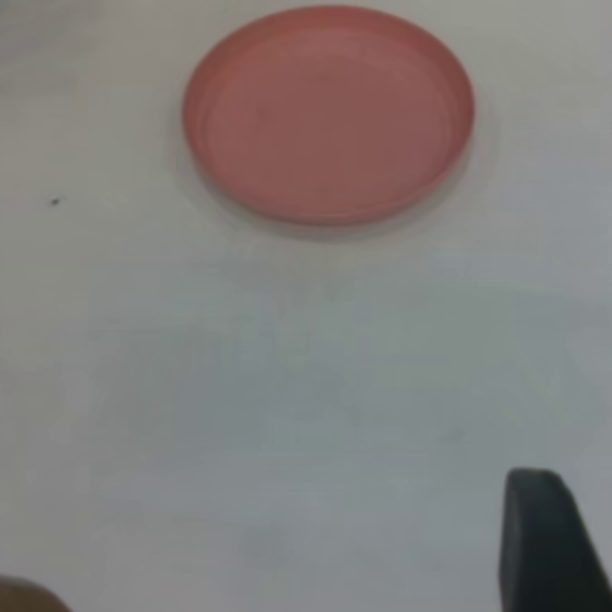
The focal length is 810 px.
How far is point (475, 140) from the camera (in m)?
0.572
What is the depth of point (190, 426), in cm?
46.5
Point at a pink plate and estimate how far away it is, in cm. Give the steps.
Pixel: (331, 114)
Edges: (183, 116), (474, 116)
Apparent size = 474 - 183 = 291 px
Real size: about 20.3 cm
Distance from the camera = focal length * real size / apparent size = 810 * 20.3 / 291 = 56.5 cm
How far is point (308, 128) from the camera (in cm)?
57.4
